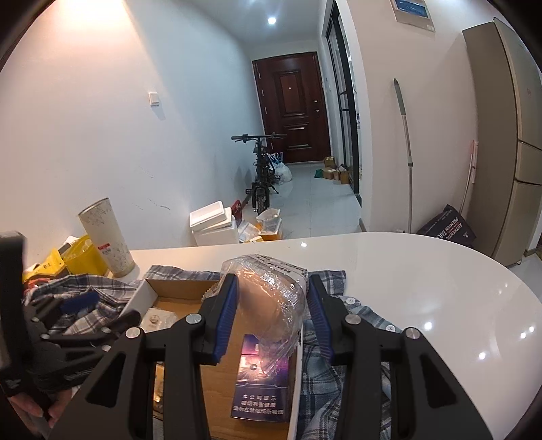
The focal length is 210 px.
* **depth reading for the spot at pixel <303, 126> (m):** 3.53
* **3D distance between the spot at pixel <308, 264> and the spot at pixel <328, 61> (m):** 3.20
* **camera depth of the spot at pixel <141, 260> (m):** 0.43
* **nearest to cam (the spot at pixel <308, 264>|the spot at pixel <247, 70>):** spot at pixel <308, 264>
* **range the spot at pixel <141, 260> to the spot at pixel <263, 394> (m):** 0.42
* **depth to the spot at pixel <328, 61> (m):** 2.23
